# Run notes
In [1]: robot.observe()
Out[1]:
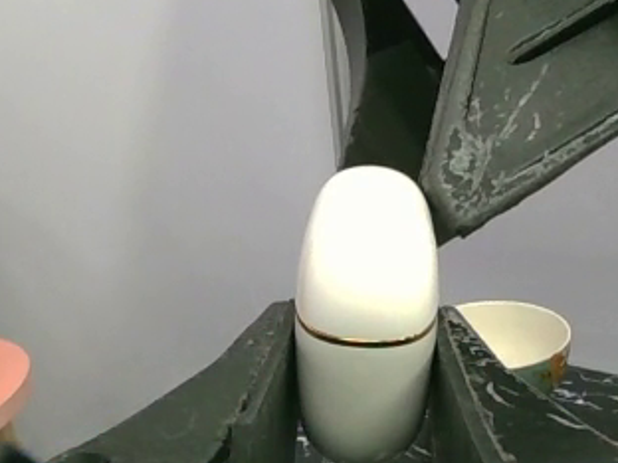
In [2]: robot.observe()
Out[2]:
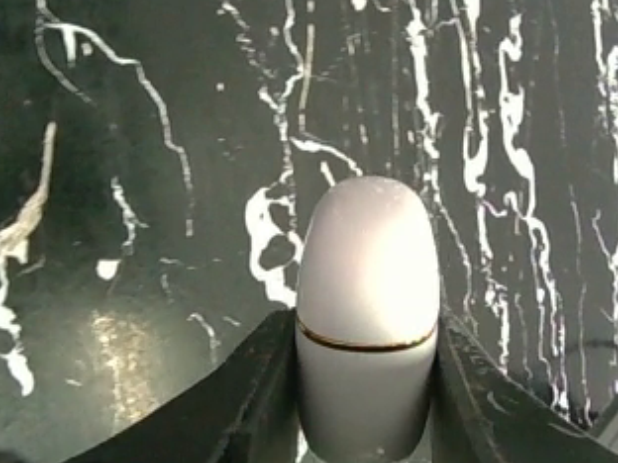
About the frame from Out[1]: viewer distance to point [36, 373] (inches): 28.5
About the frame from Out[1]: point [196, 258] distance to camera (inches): 33.7
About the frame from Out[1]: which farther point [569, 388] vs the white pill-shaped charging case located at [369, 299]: point [569, 388]
